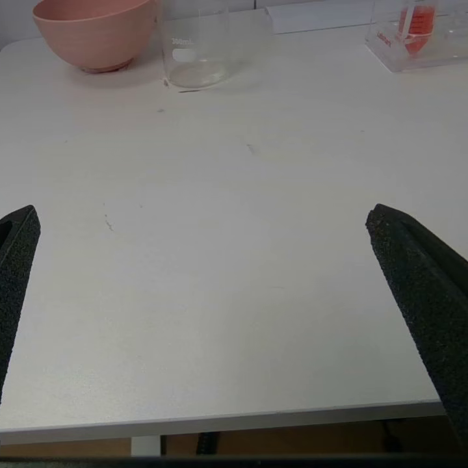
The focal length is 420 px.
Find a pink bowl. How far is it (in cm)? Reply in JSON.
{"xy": [95, 30], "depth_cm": 45.0}
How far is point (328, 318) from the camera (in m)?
0.239
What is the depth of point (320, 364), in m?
0.220
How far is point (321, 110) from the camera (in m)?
0.391
